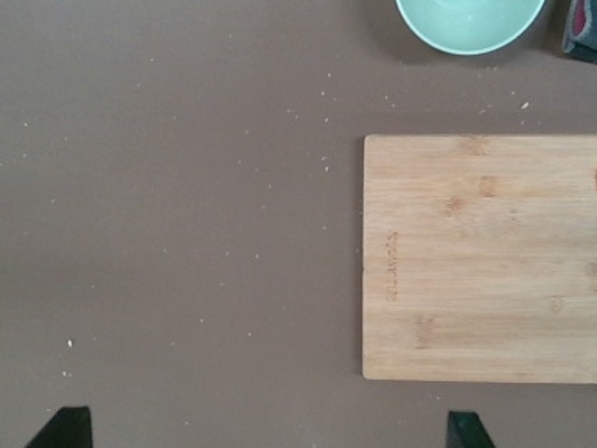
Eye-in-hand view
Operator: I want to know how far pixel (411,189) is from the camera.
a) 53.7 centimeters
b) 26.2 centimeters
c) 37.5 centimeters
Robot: a
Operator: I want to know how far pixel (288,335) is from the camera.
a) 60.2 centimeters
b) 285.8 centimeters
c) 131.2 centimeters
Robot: a
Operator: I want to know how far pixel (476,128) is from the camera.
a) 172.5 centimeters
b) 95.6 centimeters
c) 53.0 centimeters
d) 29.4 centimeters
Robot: c
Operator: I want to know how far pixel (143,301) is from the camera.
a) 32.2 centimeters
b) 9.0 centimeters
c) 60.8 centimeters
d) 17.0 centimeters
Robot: c
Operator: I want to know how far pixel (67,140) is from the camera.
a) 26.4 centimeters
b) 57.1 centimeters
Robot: b
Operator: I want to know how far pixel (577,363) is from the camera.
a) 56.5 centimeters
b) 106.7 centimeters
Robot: a
